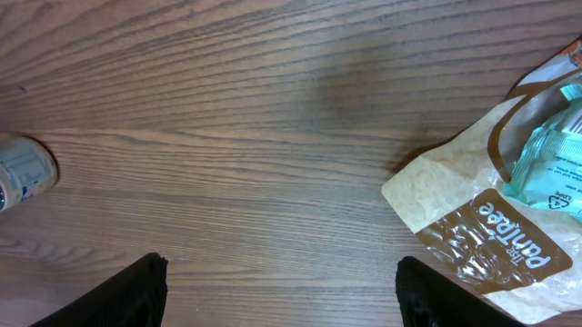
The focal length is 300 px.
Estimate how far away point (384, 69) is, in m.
0.223
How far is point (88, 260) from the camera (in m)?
0.396
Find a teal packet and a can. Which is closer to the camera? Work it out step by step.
Teal packet: pixel (544, 185), depth ≈ 17.4 cm
Can: pixel (29, 172), depth ≈ 30.8 cm
Depths: 17.4 < 30.8
Answer: teal packet
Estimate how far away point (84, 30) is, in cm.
26.8
